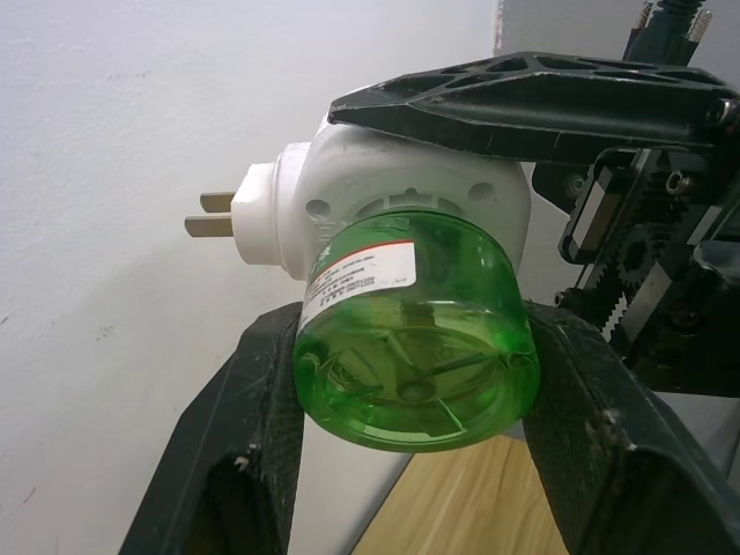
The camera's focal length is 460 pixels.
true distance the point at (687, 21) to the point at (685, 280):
75 millimeters
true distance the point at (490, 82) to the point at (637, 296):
55 millimeters
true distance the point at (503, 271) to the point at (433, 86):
41 millimeters
